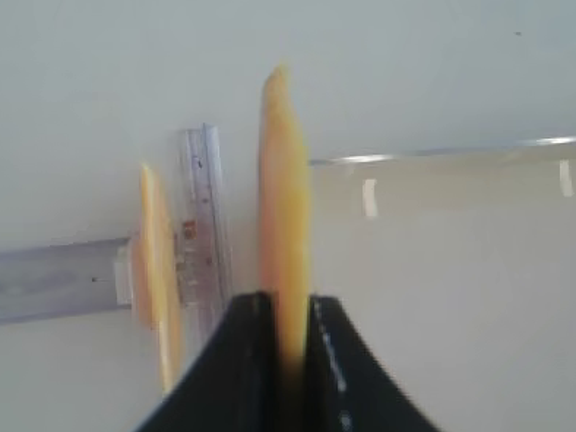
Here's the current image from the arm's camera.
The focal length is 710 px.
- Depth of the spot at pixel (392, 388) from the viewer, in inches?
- 3.5 in
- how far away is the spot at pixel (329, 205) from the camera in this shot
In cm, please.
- 36.6 cm
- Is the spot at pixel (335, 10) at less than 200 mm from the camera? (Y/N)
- N
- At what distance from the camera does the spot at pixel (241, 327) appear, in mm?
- 104 mm
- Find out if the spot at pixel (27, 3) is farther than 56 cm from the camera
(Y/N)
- N
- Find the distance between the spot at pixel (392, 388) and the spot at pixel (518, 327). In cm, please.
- 30.8 cm
